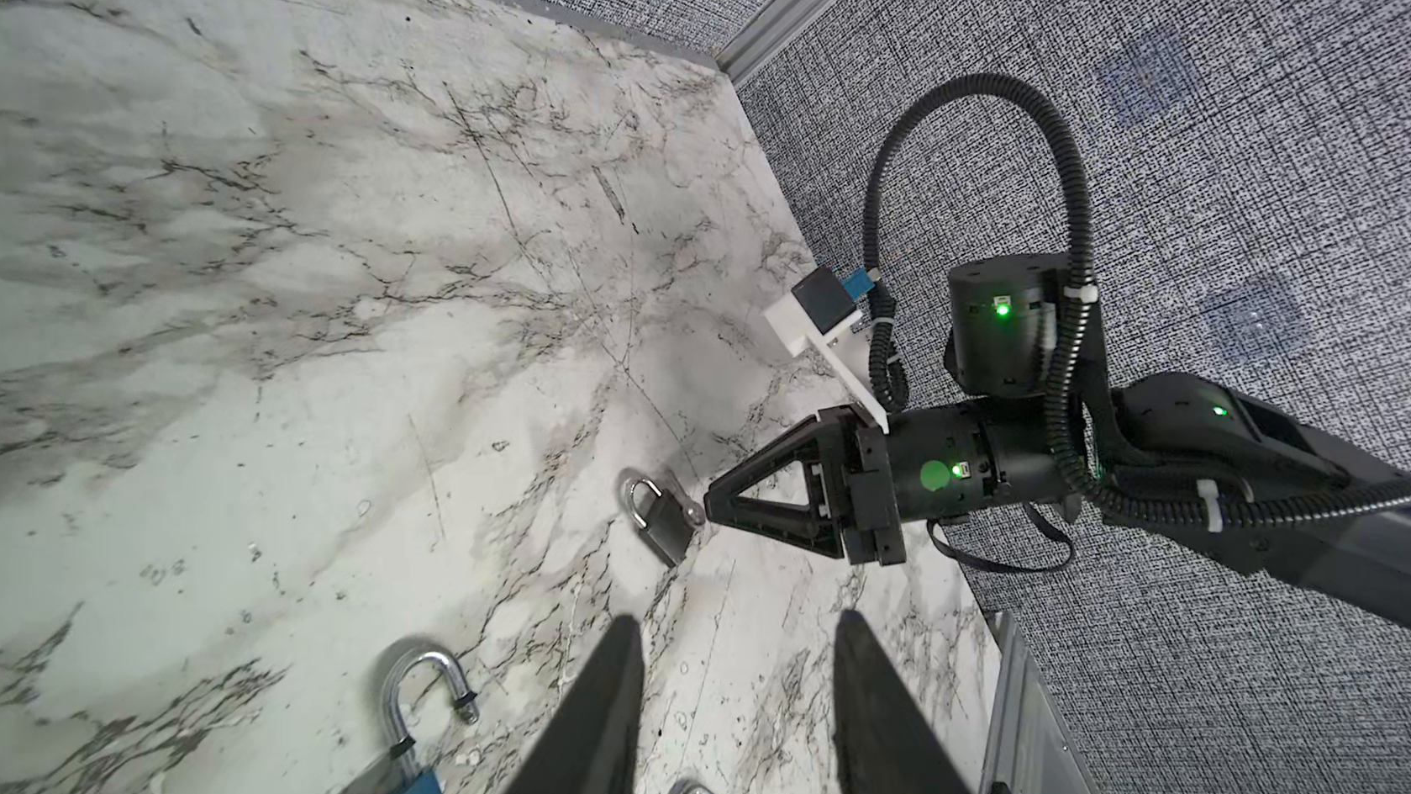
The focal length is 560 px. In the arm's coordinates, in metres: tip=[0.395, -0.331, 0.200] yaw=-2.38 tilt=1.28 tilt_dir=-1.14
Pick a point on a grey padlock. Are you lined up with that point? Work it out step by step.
Grey padlock: pixel (666, 521)
Going straight down, the gripper lands at: (325, 732)
Error right in the picture ≈ 0.137 m
Error up in the picture ≈ 0.102 m
Picture right, in the arm's axes = (cos(yaw), sin(yaw)) = (cos(-2.38), sin(-2.38)) = (-0.724, -0.690)
Picture up, in the arm's axes = (-sin(yaw), cos(yaw)) = (0.690, -0.724)
Move = error right × picture right + error up × picture up = 0.137 × (-0.724, -0.690) + 0.102 × (0.690, -0.724) = (-0.029, -0.168) m
Goal = tip + move = (0.395, -0.331) + (-0.029, -0.168) = (0.366, -0.499) m
Length of the move = √((-0.029)² + (-0.168)²) = 0.170 m
Lined up (within 0.02 m)? 0.170 ≥ 0.02, so no
